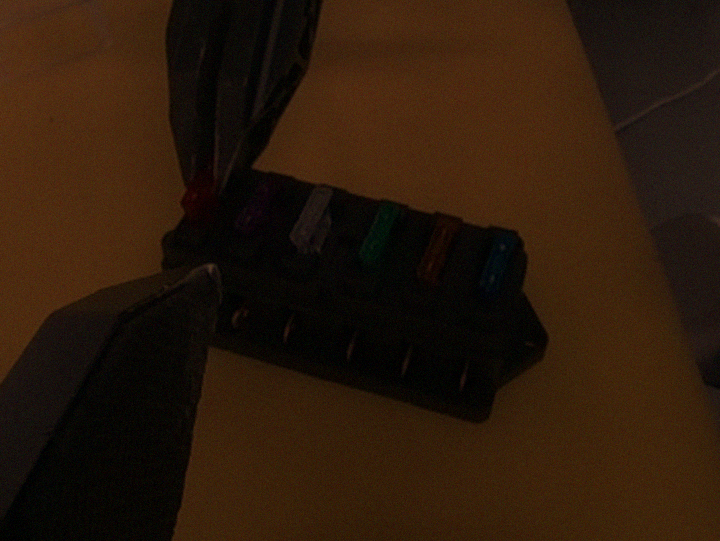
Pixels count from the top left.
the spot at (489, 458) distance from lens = 20.2cm.
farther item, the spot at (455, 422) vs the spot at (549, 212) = The spot at (549, 212).
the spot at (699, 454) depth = 20.1cm.
